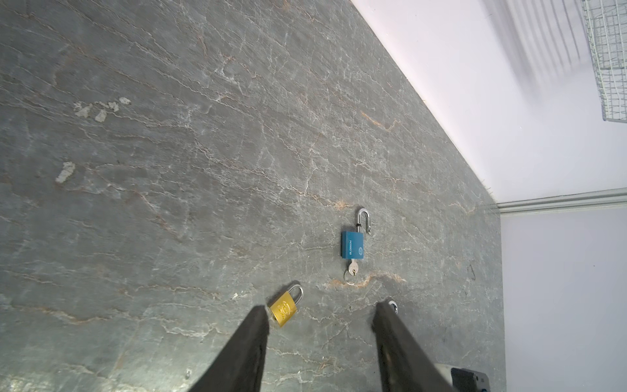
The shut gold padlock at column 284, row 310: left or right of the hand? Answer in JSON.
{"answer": "left"}
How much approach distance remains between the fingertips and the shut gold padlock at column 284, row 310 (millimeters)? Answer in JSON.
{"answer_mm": 97}
